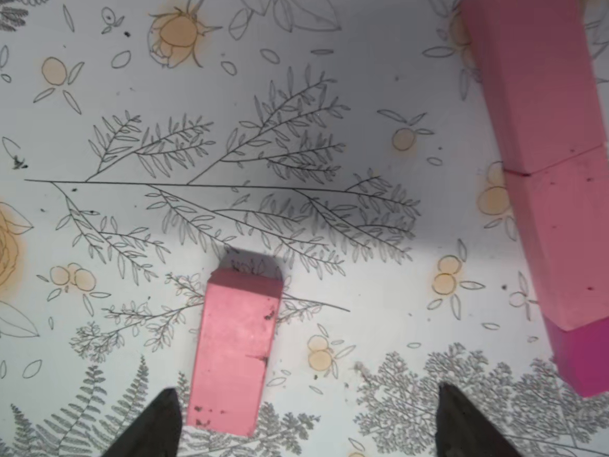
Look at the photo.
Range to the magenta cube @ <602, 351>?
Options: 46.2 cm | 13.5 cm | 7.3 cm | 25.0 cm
13.5 cm
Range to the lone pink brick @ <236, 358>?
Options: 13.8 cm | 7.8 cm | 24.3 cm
13.8 cm
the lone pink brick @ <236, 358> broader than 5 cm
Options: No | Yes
No
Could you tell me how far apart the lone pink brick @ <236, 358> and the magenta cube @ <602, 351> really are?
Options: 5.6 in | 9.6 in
5.6 in
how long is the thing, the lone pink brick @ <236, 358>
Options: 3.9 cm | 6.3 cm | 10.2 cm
6.3 cm
